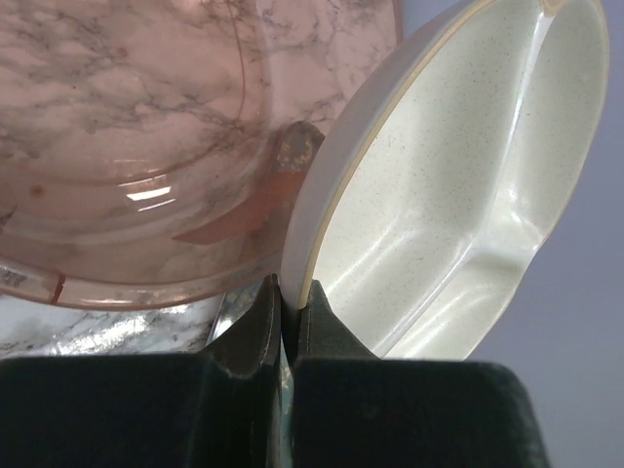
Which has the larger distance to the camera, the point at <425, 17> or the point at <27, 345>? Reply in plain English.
Seen from the camera, of the point at <425, 17> and the point at <27, 345> the further one is the point at <425, 17>.
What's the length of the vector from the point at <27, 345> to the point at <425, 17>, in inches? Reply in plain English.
Straight-line distance, the point at <27, 345> to the point at <425, 17>: 29.2 inches.
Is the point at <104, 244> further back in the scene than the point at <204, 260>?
No.
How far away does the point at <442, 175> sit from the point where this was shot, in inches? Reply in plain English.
The distance between the lens and the point at <442, 175> is 7.6 inches.
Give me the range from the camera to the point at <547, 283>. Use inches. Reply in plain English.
The point at <547, 283> has a depth from the camera of 25.1 inches.
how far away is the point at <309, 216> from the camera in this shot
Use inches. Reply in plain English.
Relative to the camera, the point at <309, 216> sits at a depth of 4.2 inches.
